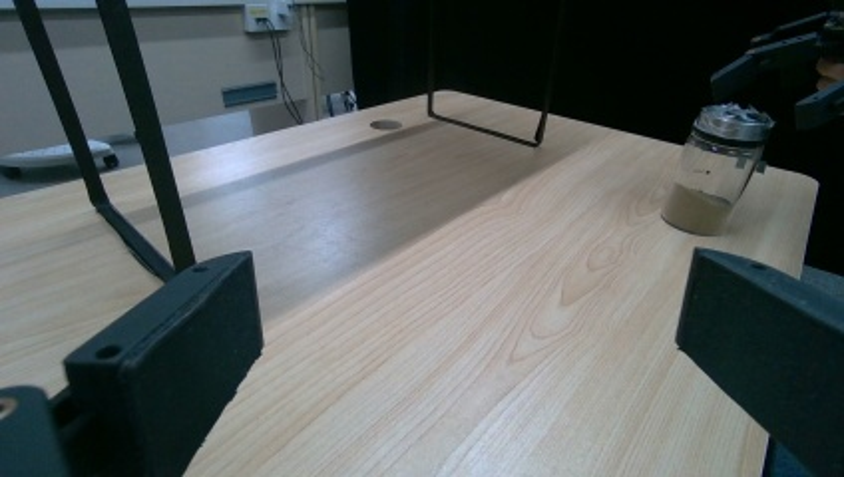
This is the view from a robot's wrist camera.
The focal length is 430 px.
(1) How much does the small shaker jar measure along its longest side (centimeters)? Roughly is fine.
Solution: 11 cm.
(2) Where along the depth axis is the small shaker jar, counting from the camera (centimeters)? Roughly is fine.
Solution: 35 cm.
